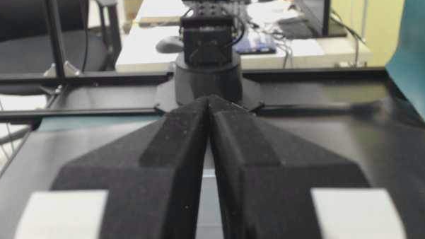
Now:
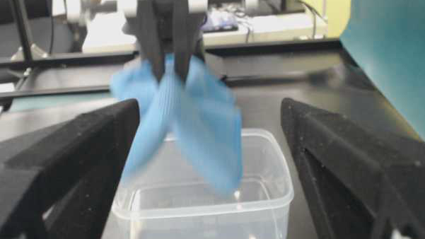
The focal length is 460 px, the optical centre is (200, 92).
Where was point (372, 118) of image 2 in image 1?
[423, 159]
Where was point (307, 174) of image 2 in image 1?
on the gripper
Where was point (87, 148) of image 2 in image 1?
on the gripper
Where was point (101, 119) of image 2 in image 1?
on the gripper
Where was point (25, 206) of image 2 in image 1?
on the gripper
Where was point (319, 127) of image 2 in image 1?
on the gripper
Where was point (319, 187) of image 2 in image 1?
on the gripper
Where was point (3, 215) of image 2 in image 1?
on the gripper
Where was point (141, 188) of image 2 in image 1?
hidden
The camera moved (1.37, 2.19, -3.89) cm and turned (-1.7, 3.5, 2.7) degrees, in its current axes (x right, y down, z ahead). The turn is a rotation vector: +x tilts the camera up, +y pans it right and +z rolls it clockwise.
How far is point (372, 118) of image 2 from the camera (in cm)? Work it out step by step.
Match in image 1: (423, 159)
Lens distortion: small
With the camera's turn undone = (423, 159) rotated by (1.7, -3.5, -2.7) degrees = (391, 134)
Shift in x = 391 - 372 = 19 px
Pixels from centre = 391 - 200 = 191 px
Depth = (focal length × move right - pixels from centre × move ahead) / shift = (460 × 1.37 - 191 × (-3.89)) / 19 = (630.2 - (-742.99)) / 19 = 1373.19 / 19 = 72.3 cm
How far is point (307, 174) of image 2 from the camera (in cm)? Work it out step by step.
Match in image 1: it moves with the camera, so can't triangulate
Depth ≈ 13.8 cm
